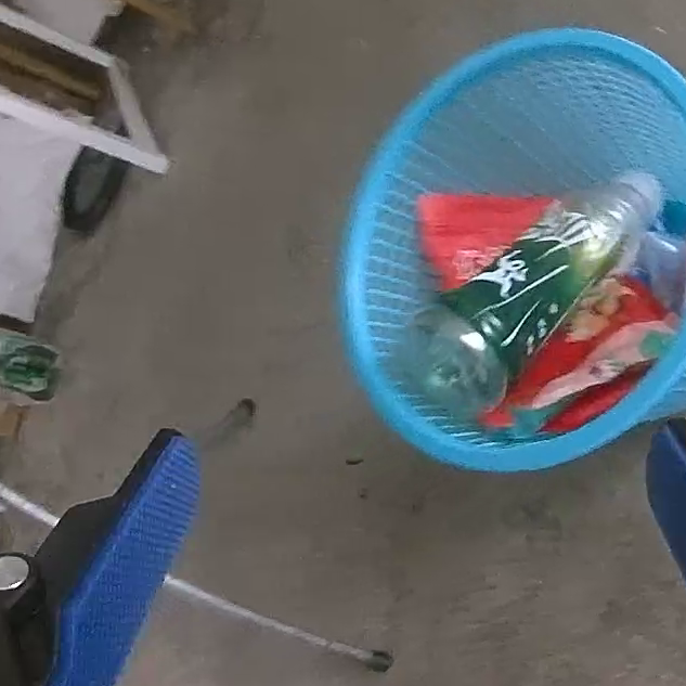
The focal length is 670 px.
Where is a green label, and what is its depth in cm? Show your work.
Pixel: (535, 283)
Opposite edges: (510, 247), (568, 313)
Size in the image = √((568 − 510)² + (313 − 247)²) = 88 px
Physical size ≈ 5.2 cm
Depth = focal length × physical size ÷ size in the image = 670 × 5.2 ÷ 88 = 39.6 cm
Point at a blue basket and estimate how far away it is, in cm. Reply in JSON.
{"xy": [547, 112], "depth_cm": 41.5}
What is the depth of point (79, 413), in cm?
118.1
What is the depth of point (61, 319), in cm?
137.5
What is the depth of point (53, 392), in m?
1.316
